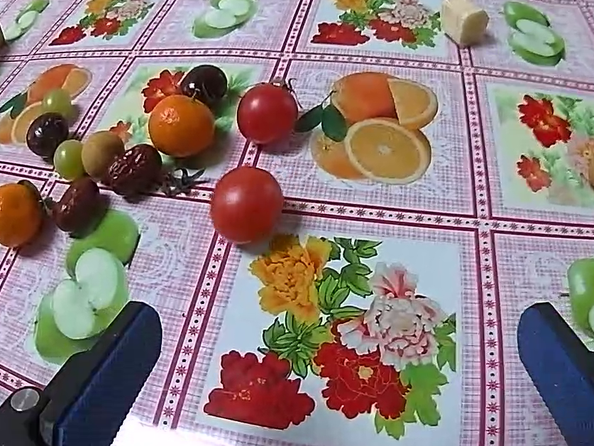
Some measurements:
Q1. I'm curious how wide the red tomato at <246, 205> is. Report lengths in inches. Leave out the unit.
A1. 1.2

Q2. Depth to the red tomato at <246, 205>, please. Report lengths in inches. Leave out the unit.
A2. 7.2

